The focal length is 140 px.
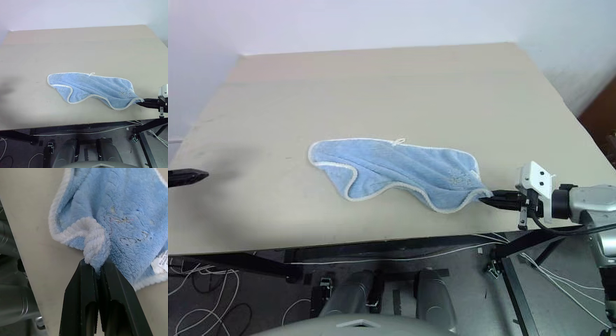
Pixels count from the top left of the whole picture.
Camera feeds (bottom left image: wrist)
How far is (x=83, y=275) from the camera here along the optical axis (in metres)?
0.069

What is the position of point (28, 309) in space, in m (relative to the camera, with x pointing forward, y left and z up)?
(0.367, 0.150, -0.155)

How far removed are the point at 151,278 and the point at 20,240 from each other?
0.467 feet

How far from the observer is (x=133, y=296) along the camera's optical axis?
0.210ft

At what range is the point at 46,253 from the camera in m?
0.148

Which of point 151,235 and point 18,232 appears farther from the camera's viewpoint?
point 18,232

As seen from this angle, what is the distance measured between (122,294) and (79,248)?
0.177 ft

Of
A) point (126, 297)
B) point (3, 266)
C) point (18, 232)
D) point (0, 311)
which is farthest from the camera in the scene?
point (3, 266)

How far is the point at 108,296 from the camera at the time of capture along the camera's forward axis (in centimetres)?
6.1

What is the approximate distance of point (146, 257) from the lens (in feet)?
0.362

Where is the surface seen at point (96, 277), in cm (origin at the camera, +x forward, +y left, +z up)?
(7.3, -0.7, -1.3)

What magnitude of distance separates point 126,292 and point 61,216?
0.104 meters

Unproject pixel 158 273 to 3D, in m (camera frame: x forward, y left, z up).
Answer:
(0.120, -0.065, -0.018)

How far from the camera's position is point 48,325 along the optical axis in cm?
12.5

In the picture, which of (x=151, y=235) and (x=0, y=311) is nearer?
(x=151, y=235)

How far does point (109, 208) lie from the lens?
0.121 m

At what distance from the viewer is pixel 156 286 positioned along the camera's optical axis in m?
0.121

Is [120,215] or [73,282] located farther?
[120,215]

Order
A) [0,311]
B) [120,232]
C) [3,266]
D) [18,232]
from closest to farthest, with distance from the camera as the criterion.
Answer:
1. [120,232]
2. [18,232]
3. [0,311]
4. [3,266]

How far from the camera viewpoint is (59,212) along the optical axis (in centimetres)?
14.0

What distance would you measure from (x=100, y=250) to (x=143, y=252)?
5.3 centimetres

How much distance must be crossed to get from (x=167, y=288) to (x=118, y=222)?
7.3cm
